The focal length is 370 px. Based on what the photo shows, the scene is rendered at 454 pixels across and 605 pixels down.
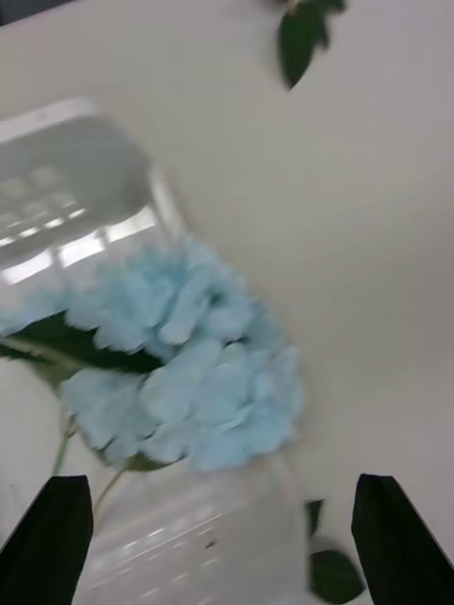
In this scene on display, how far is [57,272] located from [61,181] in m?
0.090

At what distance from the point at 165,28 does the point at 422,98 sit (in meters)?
0.290

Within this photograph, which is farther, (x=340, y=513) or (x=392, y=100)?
(x=392, y=100)

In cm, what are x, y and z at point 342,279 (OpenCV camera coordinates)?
(12.2, -2.4, 38.3)

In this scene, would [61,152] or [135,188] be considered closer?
[61,152]

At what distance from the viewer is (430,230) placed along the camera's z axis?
1.303 ft

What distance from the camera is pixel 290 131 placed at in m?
0.390

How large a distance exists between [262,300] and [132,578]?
27.2cm

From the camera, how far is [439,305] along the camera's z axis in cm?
39.1

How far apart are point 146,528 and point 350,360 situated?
252mm

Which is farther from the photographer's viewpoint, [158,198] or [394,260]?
[394,260]

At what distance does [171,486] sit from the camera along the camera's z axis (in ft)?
1.120

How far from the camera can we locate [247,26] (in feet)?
1.292

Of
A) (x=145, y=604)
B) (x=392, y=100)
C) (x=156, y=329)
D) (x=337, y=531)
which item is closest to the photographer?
(x=156, y=329)

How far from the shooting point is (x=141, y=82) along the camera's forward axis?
37.8 centimetres

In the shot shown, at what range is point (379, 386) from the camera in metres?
0.378

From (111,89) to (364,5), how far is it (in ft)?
0.979

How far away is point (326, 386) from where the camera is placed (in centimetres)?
37.2

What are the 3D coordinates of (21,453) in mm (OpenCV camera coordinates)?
(-183, 136, 330)

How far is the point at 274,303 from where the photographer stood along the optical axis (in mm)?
373

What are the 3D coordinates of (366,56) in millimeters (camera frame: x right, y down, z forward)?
(157, -273, 406)

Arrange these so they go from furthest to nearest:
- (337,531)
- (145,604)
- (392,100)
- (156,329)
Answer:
(392,100) > (337,531) > (145,604) > (156,329)

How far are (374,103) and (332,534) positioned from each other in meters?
0.453
